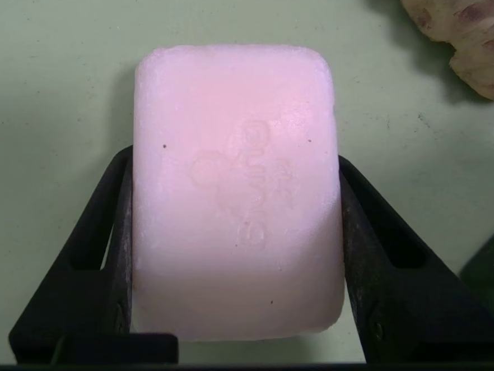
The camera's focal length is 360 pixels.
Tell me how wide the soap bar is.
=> About 6.2 cm.
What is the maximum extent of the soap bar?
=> It's about 8.9 cm long.
